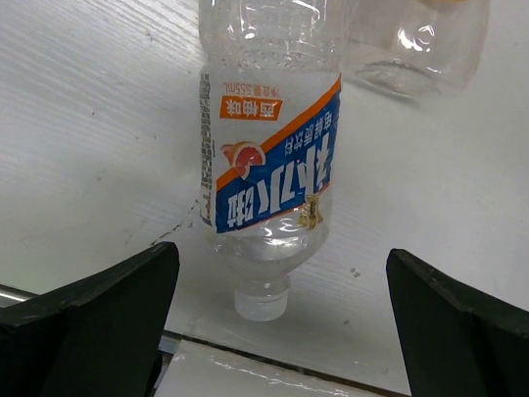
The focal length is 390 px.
What's the forward offset of the bottle at pixel <272, 27> from the fingertips along the tool axis?
Along where the gripper points, the separation between its tips and the bottle at pixel <272, 27> is 7.3 centimeters.

Is the pointing axis of your fingers within 4 centimeters of the small white cap? Reply YES or NO.
NO

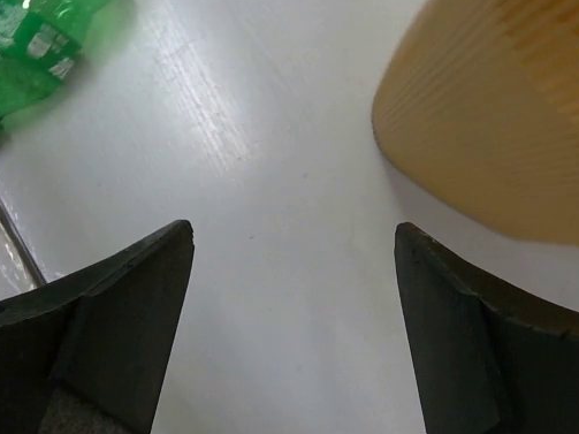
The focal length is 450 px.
What's the forward offset of the green bottle from the fingertips along the tool axis?
Along where the gripper points, the separation between its tips and the green bottle is 16.4 centimeters.

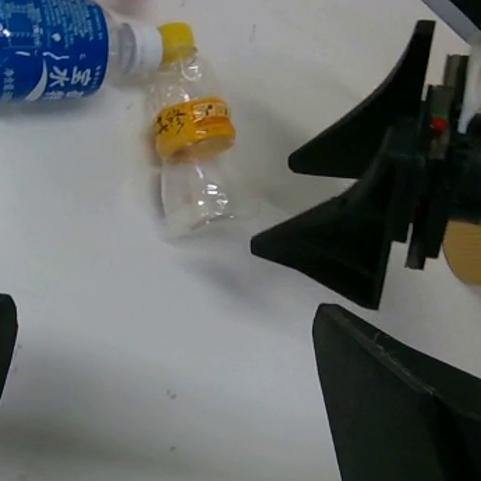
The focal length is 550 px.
What's the forward offset of the small white cap at pixel <148, 39> from the fingertips along the tool axis?
Along where the gripper points, the separation between its tips and the small white cap at pixel <148, 39> is 24.7 centimeters.

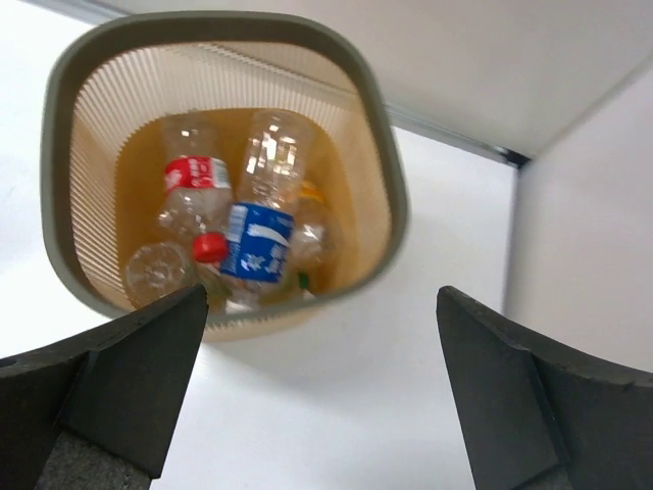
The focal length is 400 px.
What's the forward offset of the bottle at pixel <261, 224> from the fingertips along the tool axis?
Along where the gripper points, the separation between its tips and the bottle at pixel <261, 224> is 16.4 centimeters.

